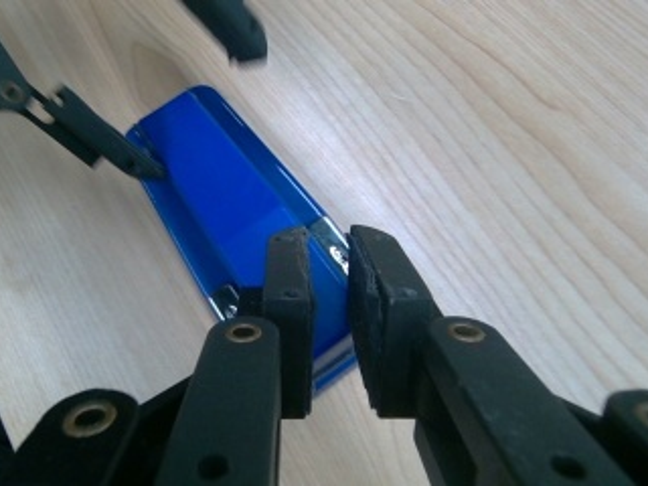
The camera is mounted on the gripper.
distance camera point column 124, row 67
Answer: 20.5 cm
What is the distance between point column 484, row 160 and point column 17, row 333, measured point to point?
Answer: 20.4 cm
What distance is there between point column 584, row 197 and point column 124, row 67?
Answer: 21.1 cm
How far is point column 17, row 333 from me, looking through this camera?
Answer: 17.0 cm
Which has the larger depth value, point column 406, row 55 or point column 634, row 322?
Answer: Point column 406, row 55
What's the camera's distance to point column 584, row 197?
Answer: 18.0 cm
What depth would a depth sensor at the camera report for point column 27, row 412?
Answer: 16.1 cm
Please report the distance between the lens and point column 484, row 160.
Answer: 18.6 cm
